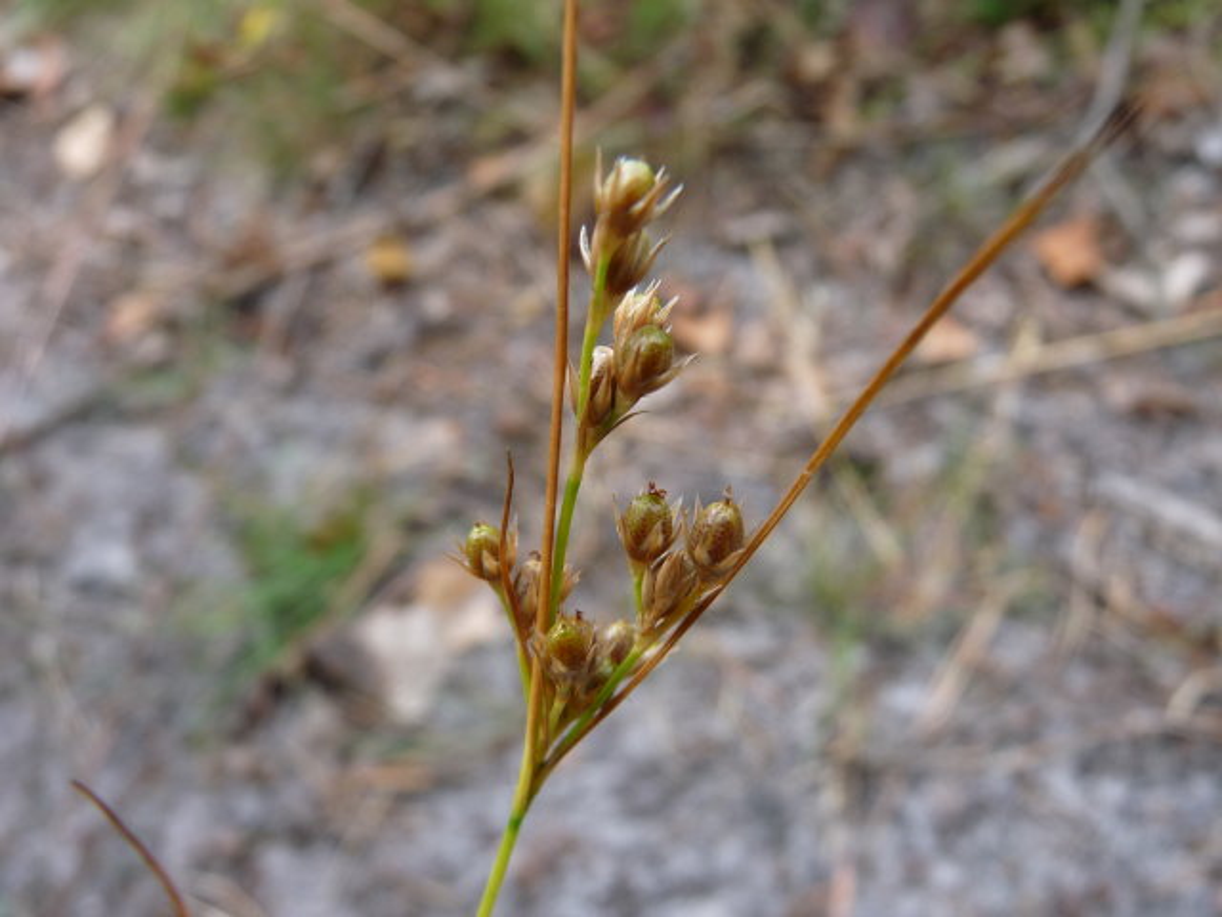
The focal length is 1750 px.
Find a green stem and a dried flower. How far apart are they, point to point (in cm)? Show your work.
Green stem: at (579, 449), depth ≈ 11.6 cm
Dried flower: at (716, 537), depth ≈ 12.0 cm
Gap in the image plane ≈ 1.1 cm
Depth gap = 12.0 − 11.6 = 0.4 cm
Distance = √(gap in the image plane² + depth gap²) = √(1.1² + 0.4²) = 1.2 cm
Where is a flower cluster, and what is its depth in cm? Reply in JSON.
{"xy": [648, 520], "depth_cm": 12.3}
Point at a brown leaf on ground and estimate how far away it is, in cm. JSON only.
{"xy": [1070, 251], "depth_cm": 38.1}
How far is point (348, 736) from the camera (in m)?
0.316
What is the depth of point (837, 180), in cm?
41.7
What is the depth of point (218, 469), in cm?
37.4
